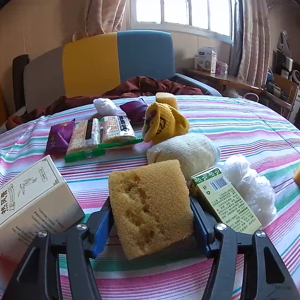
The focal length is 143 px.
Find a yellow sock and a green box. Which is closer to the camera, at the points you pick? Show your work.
Yellow sock: pixel (165, 124), depth ≈ 17.0 cm
Green box: pixel (225, 200), depth ≈ 9.8 cm
Compare the depths: 9.8 < 17.0
Answer: green box
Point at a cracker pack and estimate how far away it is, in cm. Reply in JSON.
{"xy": [117, 128], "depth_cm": 20.8}
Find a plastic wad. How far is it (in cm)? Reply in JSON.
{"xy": [251, 184], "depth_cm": 10.6}
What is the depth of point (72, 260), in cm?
4.8
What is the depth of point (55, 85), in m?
0.694
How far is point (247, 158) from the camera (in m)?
0.188
